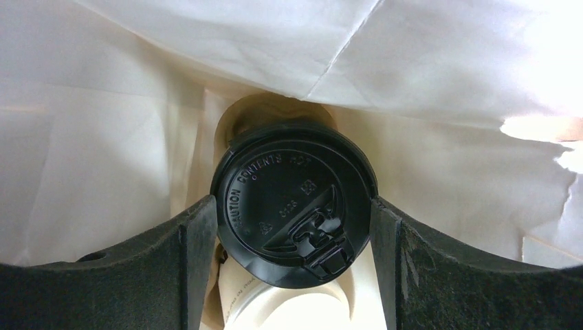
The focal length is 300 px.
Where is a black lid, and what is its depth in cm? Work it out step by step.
Pixel: (294, 185)
Opposite edges: (282, 122), (310, 287)
Apparent size = sqrt((310 - 282)**2 + (287 - 122)**2) = 167 px
Actual size ~ 8.6 cm
Distance = focal length * actual size / apparent size = 300 * 8.6 / 167 = 15.4 cm
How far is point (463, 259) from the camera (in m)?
0.069
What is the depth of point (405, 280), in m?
0.096
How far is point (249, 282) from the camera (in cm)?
17.8
